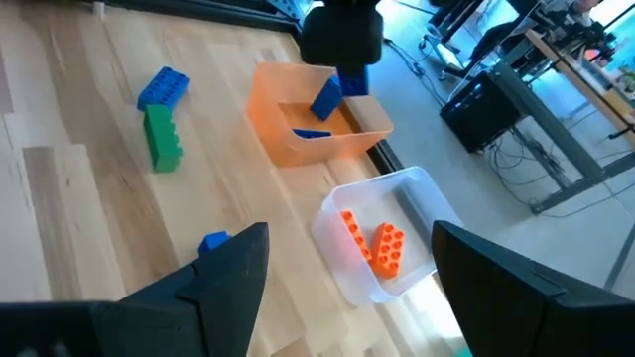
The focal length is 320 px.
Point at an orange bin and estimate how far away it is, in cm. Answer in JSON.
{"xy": [288, 83], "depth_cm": 44.9}
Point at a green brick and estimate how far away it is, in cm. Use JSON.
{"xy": [160, 128], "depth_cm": 31.6}
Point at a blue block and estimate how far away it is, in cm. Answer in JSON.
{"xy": [164, 92], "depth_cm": 35.7}
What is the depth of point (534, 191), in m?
2.886
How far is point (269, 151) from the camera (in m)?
0.405
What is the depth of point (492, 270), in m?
0.073
